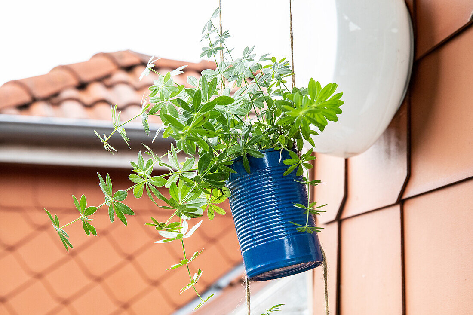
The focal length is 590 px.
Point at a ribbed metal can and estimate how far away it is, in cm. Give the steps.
Location: (271, 218)
Endpoints: (255, 157), (286, 276)
Span in pixels = √((286 - 255)² + (276 - 157)²) = 123 px
Actual span ≈ 10.8 cm
Depth = focal length × actual span / span in pixels = 590 × 10.8 / 123 = 51.8 cm
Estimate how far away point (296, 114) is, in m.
0.475
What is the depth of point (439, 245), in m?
0.593
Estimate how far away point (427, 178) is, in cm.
61.6
